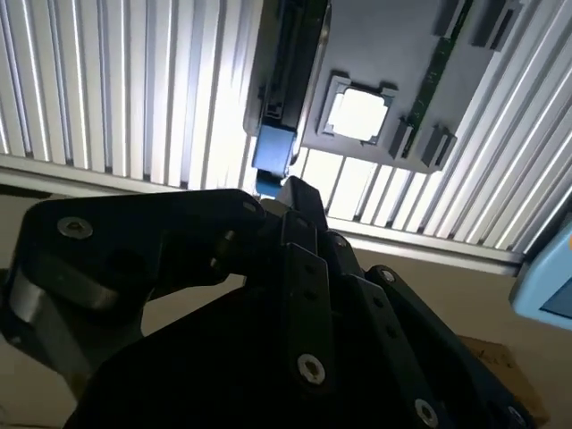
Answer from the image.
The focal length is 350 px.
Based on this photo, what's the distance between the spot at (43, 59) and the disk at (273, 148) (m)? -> approx. 0.267 m
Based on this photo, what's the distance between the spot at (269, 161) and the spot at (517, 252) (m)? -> approx. 0.388 m
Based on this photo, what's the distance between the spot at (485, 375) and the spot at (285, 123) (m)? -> approx. 0.148 m
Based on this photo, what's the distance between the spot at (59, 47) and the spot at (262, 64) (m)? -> approx. 0.183 m
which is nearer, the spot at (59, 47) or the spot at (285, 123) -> the spot at (285, 123)
